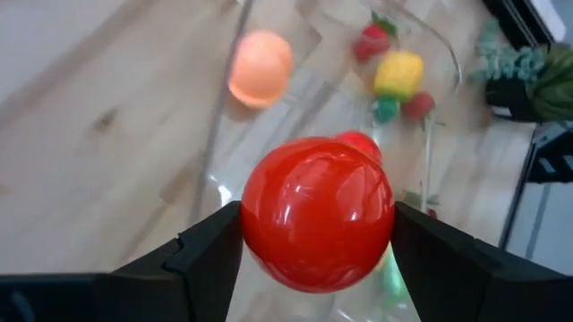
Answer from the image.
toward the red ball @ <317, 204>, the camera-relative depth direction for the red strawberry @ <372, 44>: closer
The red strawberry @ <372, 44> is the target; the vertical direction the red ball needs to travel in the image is up.
